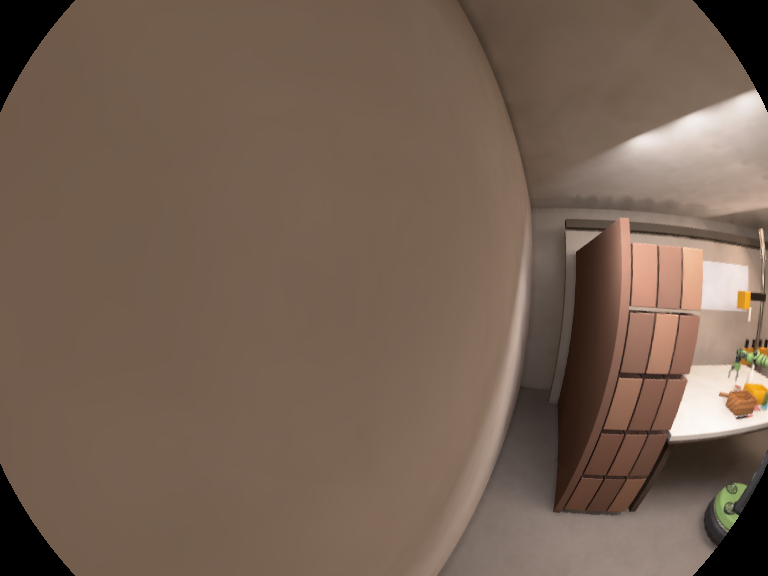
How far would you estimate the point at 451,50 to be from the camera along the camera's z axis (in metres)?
0.299

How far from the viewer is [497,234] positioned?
0.514 m

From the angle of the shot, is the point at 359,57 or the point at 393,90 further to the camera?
the point at 393,90

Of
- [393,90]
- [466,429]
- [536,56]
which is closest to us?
[393,90]

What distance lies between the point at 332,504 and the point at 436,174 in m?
0.289

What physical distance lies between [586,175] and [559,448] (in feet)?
8.404

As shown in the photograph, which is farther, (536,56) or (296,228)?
(536,56)

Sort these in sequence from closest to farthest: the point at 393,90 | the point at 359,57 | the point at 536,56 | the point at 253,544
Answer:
the point at 253,544, the point at 359,57, the point at 393,90, the point at 536,56

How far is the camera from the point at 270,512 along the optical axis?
87mm

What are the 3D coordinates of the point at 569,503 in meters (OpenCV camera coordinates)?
(1.261, 1.465, 0.942)

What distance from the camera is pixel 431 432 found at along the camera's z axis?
0.841ft

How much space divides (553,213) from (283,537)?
3.887 m

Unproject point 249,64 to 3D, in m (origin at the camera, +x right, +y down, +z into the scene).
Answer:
(-0.059, -0.098, 0.069)

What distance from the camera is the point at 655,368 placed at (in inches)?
29.68

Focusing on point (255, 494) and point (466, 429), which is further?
point (466, 429)

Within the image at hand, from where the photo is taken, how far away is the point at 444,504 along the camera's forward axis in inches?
15.15

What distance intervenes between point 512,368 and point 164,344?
1410mm

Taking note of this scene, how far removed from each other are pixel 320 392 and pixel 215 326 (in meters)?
0.065

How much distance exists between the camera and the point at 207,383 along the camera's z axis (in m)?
0.073

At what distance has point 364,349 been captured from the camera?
149 mm

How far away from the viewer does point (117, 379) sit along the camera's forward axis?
1.75 inches

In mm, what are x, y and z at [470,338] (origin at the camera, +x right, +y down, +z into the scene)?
(126, 74, 352)

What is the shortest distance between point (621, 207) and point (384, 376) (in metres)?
3.878
